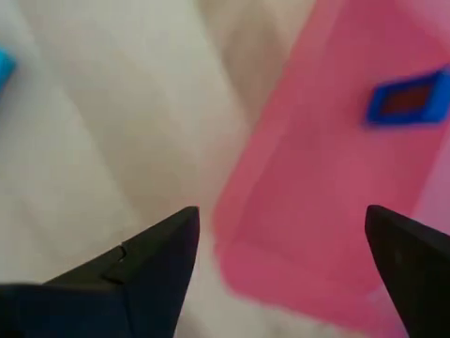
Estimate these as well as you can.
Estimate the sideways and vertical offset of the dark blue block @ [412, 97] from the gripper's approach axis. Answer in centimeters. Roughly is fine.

Shift 9 cm right and 3 cm up.

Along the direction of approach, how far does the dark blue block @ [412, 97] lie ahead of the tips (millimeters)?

111 mm ahead.

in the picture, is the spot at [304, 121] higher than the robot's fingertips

Yes.

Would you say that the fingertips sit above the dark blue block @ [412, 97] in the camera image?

No.

